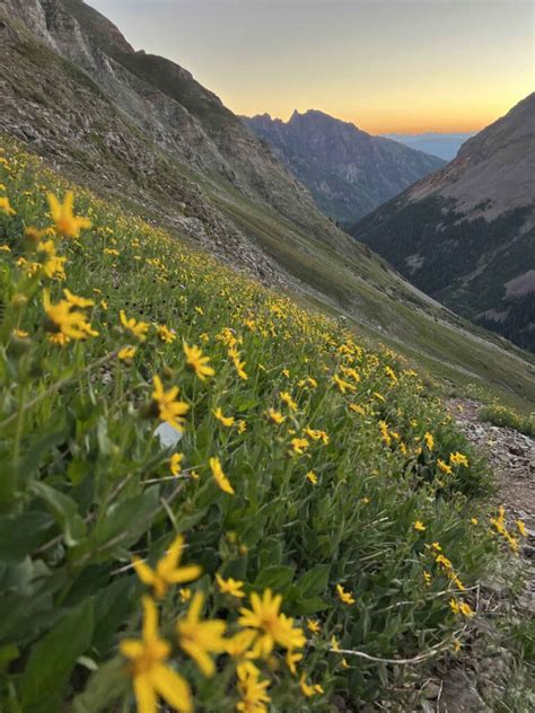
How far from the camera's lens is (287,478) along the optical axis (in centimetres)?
361

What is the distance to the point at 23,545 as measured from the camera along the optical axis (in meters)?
2.07

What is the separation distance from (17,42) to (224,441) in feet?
191

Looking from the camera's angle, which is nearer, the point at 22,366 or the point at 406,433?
the point at 22,366

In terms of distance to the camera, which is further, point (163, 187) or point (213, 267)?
point (163, 187)

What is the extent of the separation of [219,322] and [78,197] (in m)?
8.08

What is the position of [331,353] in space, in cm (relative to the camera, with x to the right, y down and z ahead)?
(95, -4, 733)

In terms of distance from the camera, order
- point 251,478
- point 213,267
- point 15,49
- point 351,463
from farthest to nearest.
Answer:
point 15,49 → point 213,267 → point 351,463 → point 251,478

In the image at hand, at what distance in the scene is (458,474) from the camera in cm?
891

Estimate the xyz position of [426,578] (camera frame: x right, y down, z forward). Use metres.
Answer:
(1.32, 1.85, 4.09)

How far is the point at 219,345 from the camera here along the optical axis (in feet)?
21.4

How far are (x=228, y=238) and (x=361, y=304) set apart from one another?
30.3m

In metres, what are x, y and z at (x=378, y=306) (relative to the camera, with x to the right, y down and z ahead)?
(17.16, -7.75, 75.81)

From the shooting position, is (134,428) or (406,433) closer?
(134,428)

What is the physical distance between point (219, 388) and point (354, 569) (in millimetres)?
1915

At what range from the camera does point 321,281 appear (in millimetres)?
69062

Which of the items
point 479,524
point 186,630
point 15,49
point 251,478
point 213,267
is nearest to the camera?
point 186,630

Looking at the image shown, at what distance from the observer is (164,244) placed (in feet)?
49.2

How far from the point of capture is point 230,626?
4.74ft

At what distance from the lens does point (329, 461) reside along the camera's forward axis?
5148mm

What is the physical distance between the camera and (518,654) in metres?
4.49

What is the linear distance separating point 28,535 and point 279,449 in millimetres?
1932

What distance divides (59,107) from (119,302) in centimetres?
4579
